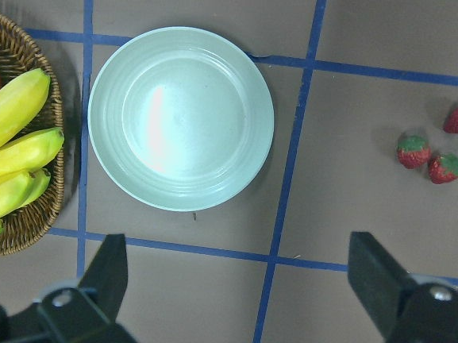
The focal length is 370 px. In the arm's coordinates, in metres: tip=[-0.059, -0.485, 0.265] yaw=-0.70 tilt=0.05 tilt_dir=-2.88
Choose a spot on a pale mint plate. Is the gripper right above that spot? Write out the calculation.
Pale mint plate: at (182, 117)
Spot straight below the gripper: (232, 129)
Gap right in the image ~ -0.055 m
Gap up in the image ~ 0.014 m
Image right, in the arm's axes = (cos(yaw), sin(yaw)) = (cos(-0.70), sin(-0.70)) = (0.765, -0.644)
Image up, in the arm's axes = (-sin(yaw), cos(yaw)) = (0.644, 0.765)
Move = gap right * image right + gap up * image up = -0.055 * (0.765, -0.644) + 0.014 * (0.644, 0.765) = (-0.033, 0.046) m
Goal = tip + move = (-0.059, -0.485) + (-0.033, 0.046) = (-0.092, -0.439) m
Distance to move = sqrt((-0.033)**2 + 0.046**2) = 0.057 m
Lined up (within 0.02 m)? 0.057 >= 0.02, so no
